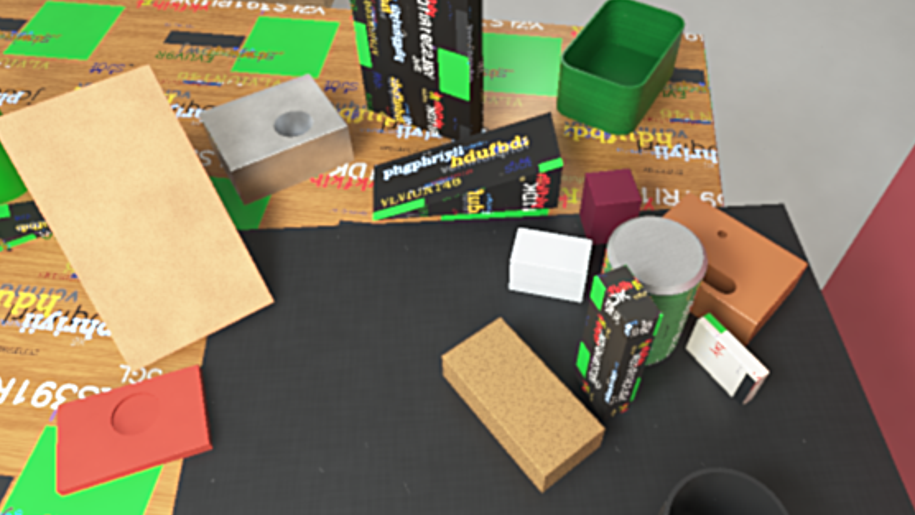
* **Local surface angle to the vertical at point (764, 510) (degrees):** 0 deg
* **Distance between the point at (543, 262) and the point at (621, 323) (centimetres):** 15.1 cm
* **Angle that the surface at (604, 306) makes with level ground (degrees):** 89 deg
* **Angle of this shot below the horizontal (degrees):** 52 deg
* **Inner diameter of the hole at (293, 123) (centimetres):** 3.8 cm
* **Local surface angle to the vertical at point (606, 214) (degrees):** 0 deg
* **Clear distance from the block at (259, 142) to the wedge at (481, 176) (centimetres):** 2.1 cm
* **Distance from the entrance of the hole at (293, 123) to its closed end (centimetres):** 2.9 cm
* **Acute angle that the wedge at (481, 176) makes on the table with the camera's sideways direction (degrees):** 4 deg
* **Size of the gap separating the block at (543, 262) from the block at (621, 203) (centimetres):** 2.8 cm
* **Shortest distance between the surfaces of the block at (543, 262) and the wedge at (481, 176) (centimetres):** 5.7 cm
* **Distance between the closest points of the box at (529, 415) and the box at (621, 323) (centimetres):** 1.6 cm
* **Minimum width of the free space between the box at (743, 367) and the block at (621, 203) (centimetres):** 11.8 cm
